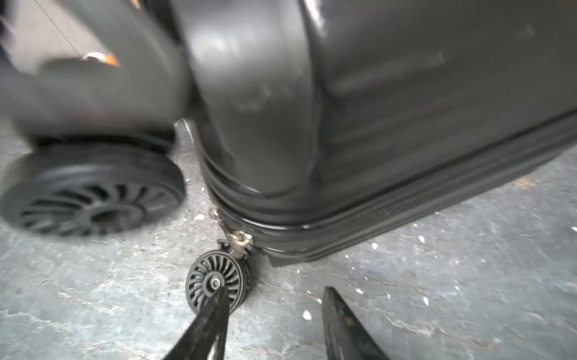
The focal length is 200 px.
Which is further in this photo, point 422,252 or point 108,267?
point 108,267

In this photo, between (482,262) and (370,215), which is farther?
(482,262)

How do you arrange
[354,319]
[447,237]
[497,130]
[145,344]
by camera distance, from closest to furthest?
1. [354,319]
2. [497,130]
3. [145,344]
4. [447,237]

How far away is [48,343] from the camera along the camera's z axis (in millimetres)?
198

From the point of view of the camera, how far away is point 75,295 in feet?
0.722

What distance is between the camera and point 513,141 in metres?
0.139

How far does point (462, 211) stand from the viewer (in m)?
0.229

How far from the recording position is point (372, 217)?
149 mm

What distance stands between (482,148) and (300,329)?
19.4 centimetres

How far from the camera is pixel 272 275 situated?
212mm

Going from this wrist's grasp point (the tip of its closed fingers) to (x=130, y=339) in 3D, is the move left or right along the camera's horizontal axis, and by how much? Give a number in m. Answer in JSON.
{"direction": "left", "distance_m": 0.144}

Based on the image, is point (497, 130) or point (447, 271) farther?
point (447, 271)

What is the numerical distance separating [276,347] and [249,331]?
2.8 centimetres

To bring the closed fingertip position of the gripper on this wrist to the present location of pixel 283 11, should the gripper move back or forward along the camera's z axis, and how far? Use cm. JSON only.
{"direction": "back", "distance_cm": 4.7}

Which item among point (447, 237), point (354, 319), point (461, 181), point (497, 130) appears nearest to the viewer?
point (354, 319)

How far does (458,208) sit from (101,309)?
40.2cm

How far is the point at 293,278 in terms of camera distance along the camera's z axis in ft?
0.685

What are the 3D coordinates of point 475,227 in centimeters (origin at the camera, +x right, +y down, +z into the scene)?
(21.3, 4.8, 22.0)

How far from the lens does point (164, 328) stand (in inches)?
7.73

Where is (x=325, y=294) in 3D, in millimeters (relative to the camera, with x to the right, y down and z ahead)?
(21, 51, 96)

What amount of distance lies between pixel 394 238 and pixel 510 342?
0.109 m

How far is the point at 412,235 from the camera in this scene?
22.1 centimetres

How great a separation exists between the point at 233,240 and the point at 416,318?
7.06 inches

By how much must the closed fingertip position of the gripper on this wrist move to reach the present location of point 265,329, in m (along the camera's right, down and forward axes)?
(-0.014, 0.079, 0.092)

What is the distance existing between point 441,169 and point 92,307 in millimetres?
343

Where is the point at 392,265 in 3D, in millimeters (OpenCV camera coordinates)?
(116, 82, 207)

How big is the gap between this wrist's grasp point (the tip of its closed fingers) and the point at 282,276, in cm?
12.3
